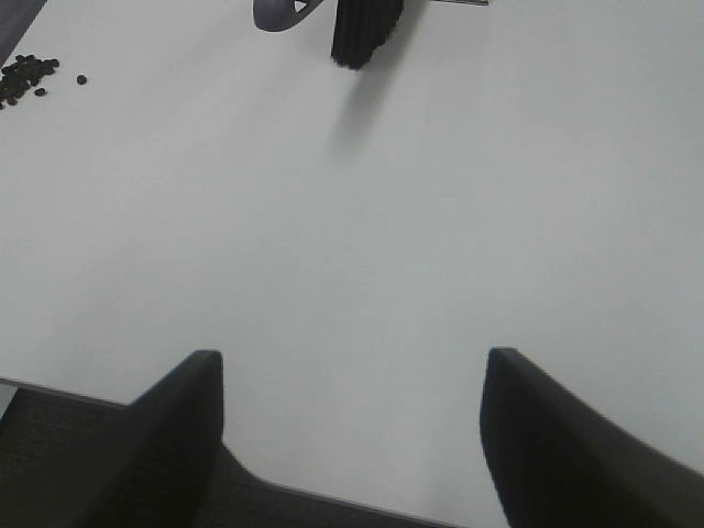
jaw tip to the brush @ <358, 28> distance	436mm
